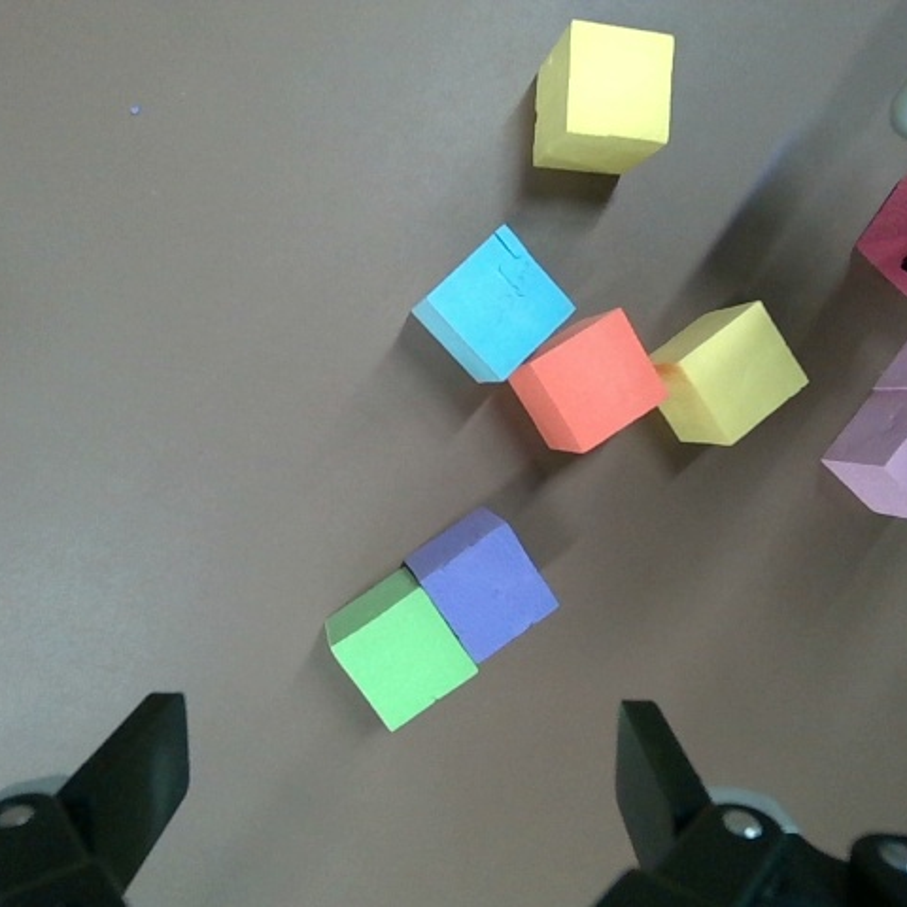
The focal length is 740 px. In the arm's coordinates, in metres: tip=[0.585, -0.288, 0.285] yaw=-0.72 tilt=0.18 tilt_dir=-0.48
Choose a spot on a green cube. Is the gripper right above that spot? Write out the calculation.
Green cube: at (399, 650)
Where the gripper would land: (352, 542)
Gap right in the image ~ 0.021 m
Gap up in the image ~ -0.052 m
Image right, in the arm's axes = (cos(yaw), sin(yaw)) = (cos(-0.72), sin(-0.72)) = (0.752, -0.659)
Image up, in the arm's axes = (-sin(yaw), cos(yaw)) = (0.659, 0.752)
Move = gap right * image right + gap up * image up = 0.021 * (0.752, -0.659) + (-0.052) * (0.659, 0.752) = (-0.018, -0.053) m
Goal = tip + move = (0.585, -0.288) + (-0.018, -0.053) = (0.567, -0.341) m
Distance to move = sqrt((-0.018)**2 + (-0.053)**2) = 0.056 m
Lined up (within 0.02 m)? 0.056 >= 0.02, so no
